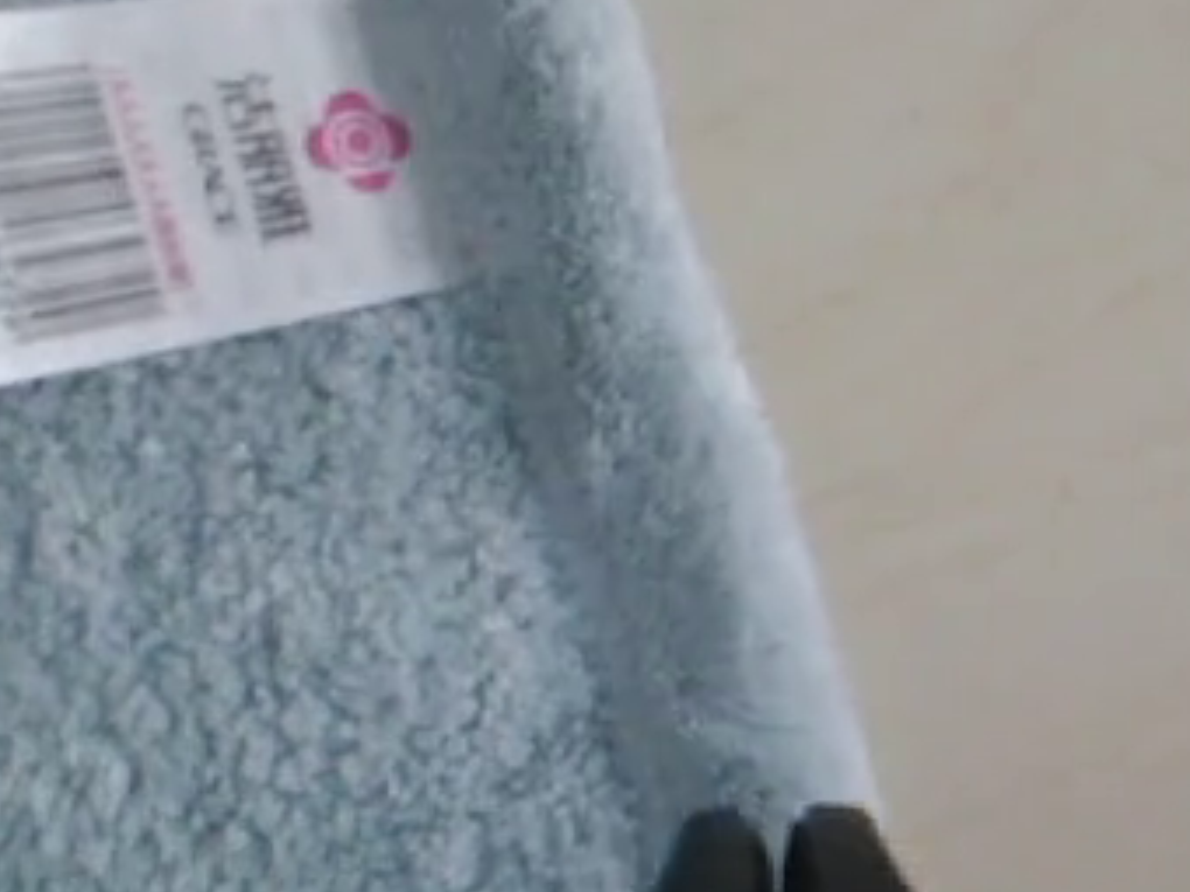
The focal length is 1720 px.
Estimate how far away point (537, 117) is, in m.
0.16
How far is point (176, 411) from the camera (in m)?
0.16
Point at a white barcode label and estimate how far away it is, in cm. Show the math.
Position in the image: (141, 173)
Opposite edges: (113, 2), (188, 344)
Span in pixels = √((188 - 113)² + (344 - 2)²) = 350 px
Actual span ≈ 3.2 cm
Distance = focal length · actual span / span in pixels = 1720 · 3.2 / 350 = 15.7 cm
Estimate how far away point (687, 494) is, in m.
0.16
